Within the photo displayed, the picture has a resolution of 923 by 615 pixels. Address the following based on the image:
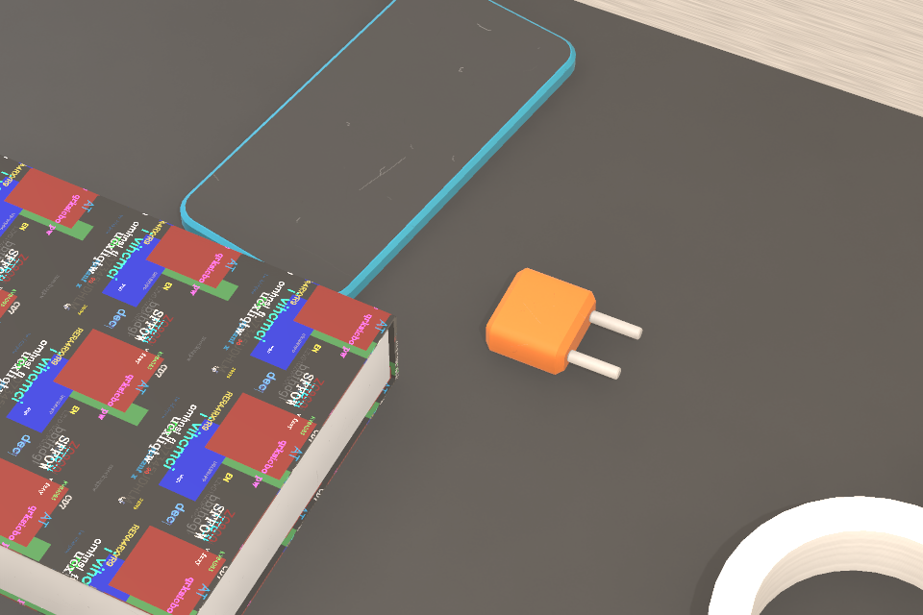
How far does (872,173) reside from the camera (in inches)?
35.25

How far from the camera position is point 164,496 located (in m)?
0.766

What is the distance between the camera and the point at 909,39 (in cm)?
117.1

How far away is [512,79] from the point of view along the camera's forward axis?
913 millimetres

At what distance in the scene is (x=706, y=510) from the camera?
0.804m

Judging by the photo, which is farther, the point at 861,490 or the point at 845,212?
the point at 845,212

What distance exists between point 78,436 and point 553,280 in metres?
0.177

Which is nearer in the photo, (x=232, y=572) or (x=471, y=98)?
(x=232, y=572)

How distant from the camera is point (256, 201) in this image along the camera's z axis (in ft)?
2.875

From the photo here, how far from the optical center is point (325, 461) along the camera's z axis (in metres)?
0.806

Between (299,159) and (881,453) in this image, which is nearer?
(881,453)

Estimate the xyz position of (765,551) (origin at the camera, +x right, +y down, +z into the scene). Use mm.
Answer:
(96, 77, 766)

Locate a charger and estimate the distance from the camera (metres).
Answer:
[549, 324], 0.834 metres

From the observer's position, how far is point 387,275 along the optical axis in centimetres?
86.6

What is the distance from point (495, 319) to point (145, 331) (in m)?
0.120

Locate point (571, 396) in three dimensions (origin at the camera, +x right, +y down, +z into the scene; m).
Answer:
(0.038, 0.031, 0.833)

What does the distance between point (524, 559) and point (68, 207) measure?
201 millimetres

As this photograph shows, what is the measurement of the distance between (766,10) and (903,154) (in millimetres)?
311
